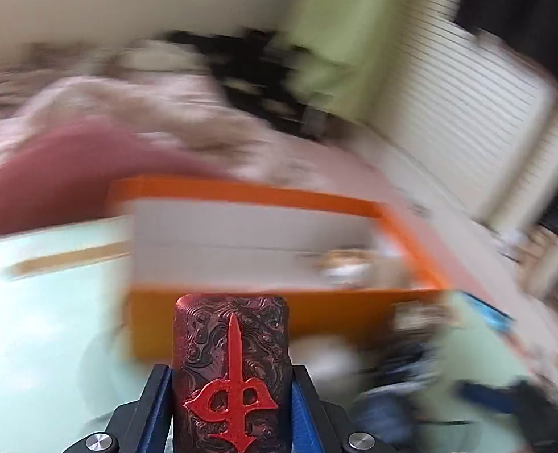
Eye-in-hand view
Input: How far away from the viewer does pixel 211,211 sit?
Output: 0.284 metres
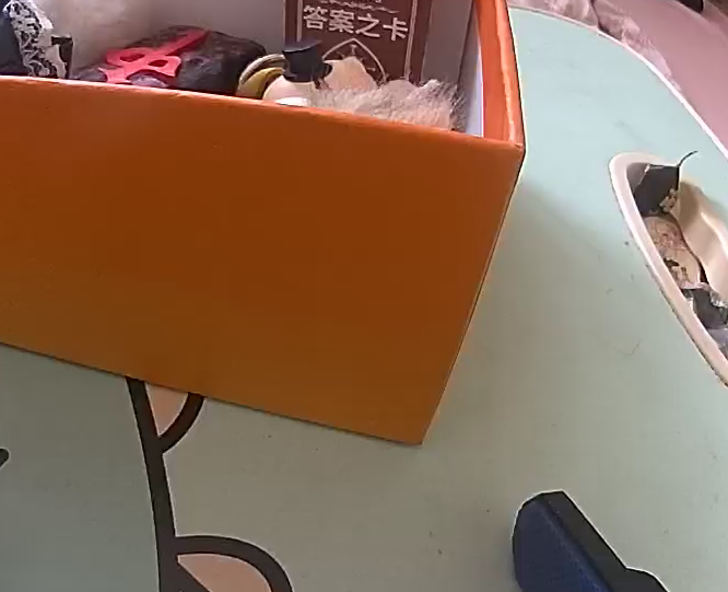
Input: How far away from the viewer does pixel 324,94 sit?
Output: 0.159 metres
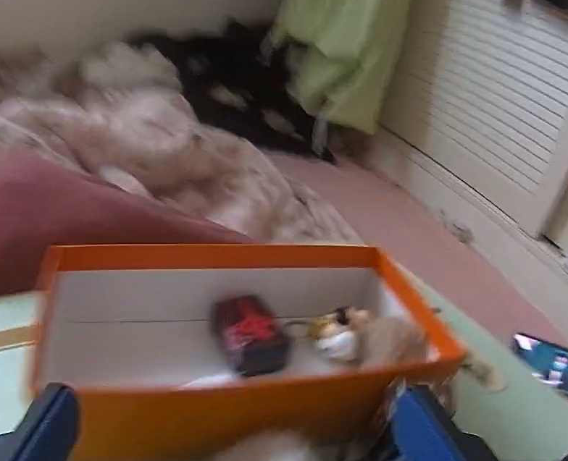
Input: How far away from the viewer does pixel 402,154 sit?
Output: 1.114 metres
